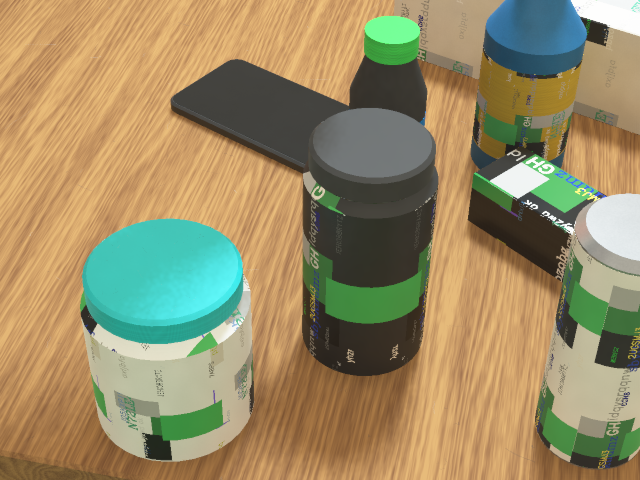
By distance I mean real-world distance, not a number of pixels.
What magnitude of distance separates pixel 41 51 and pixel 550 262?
16.25 inches

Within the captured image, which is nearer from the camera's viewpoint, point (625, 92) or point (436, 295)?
point (436, 295)

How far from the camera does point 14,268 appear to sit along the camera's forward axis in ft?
2.15

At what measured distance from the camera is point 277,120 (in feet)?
2.48

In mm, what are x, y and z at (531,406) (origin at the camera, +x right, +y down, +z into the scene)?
(108, 85, 580)

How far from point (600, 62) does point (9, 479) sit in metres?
0.45

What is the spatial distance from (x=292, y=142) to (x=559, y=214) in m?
0.19

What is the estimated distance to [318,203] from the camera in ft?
1.73

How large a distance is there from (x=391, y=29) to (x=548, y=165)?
133mm

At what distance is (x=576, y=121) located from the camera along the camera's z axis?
0.78 m

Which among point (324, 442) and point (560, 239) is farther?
point (560, 239)

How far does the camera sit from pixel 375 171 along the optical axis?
51.2 cm

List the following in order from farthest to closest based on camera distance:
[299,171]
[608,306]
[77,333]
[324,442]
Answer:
[299,171], [77,333], [324,442], [608,306]

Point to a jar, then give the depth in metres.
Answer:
(367,239), 0.526 metres

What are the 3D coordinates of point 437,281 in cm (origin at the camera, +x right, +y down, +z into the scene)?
(6.7, 2.4, 65.1)

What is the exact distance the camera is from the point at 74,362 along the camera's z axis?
59.9 cm

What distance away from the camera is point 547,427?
548 mm

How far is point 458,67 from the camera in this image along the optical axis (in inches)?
32.14
